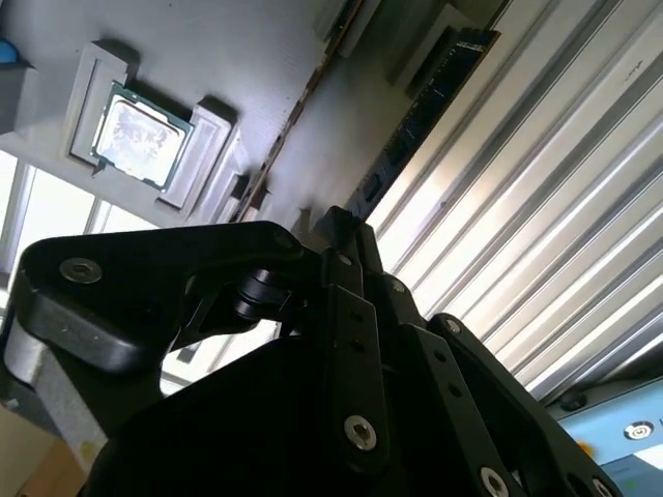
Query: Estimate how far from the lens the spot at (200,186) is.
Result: 19.6 cm
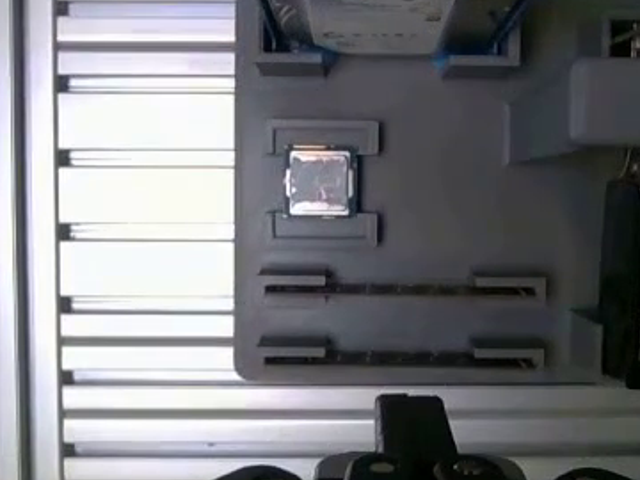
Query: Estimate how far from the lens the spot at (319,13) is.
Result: 28.5 cm
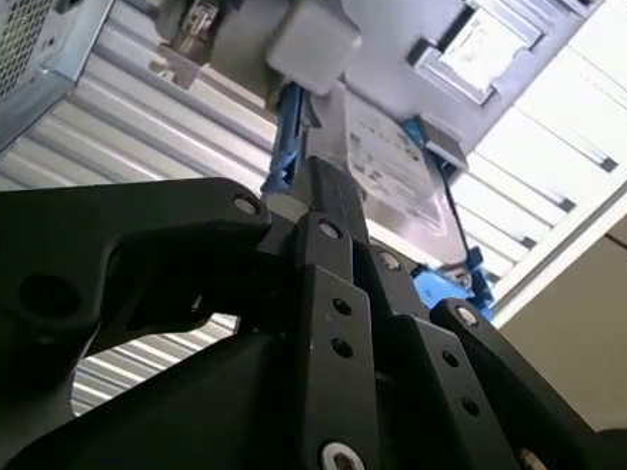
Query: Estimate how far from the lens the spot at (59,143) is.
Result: 38.1 cm
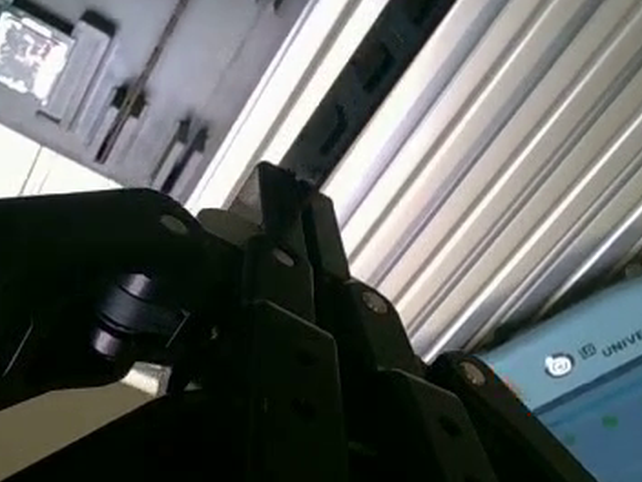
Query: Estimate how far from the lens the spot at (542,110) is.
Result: 38.3 cm
